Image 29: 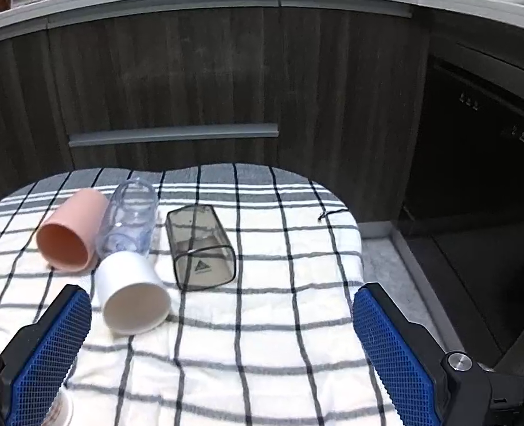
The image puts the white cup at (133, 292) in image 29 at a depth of 30.1 cm.
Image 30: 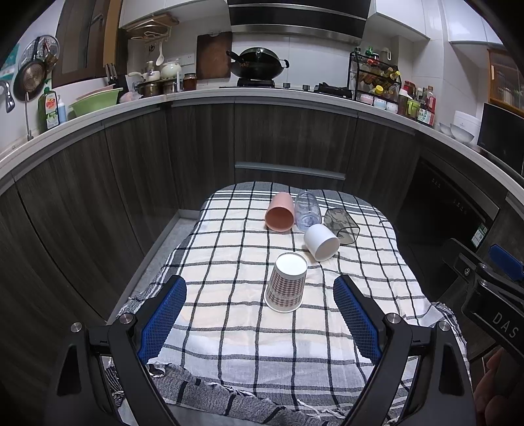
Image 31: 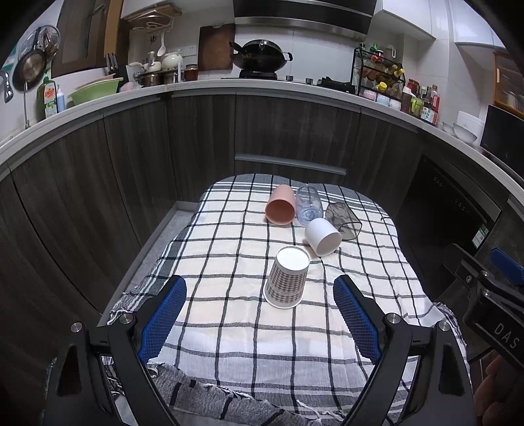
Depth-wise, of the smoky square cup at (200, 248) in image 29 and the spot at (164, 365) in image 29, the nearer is the spot at (164, 365) in image 29.
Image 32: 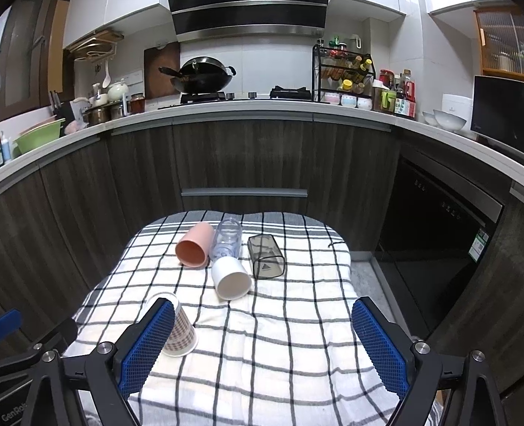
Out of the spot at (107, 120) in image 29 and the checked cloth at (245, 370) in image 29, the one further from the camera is the spot at (107, 120) in image 29.
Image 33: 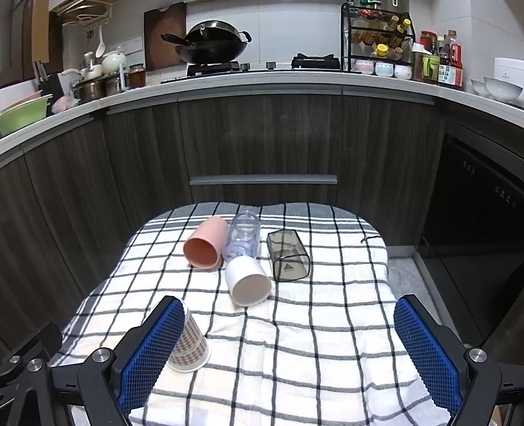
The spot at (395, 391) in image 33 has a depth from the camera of 26.7 cm.
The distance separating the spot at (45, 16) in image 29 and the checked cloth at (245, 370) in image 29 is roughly 90.1 cm.
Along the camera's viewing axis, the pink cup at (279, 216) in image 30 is 51.3 cm out.
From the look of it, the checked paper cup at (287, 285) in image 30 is 29.9 cm from the camera.
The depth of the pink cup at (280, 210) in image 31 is 49.8 cm.
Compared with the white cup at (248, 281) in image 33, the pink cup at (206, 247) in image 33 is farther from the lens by 12.3 cm.
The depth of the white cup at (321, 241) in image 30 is 40.2 cm.
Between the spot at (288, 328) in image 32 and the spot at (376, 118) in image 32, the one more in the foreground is the spot at (288, 328) in image 32.
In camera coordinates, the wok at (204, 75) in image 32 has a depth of 93.2 cm.
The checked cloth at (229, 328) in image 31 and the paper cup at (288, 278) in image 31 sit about 12.4 cm from each other.
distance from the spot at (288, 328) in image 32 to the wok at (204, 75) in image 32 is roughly 108.6 cm
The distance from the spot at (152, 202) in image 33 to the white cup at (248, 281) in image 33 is 90.2 cm.
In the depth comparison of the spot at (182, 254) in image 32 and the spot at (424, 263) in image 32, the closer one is the spot at (182, 254) in image 32.
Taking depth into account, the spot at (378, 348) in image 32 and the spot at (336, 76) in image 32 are 145.6 cm apart.
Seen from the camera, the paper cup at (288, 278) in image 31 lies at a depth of 28.4 cm.
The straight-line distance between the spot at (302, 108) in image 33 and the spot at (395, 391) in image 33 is 86.8 cm.
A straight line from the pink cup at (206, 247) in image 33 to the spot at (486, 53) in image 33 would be 114.0 cm long.
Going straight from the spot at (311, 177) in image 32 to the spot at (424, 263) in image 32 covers 59.5 cm.
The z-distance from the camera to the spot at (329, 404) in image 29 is 26.9 cm.
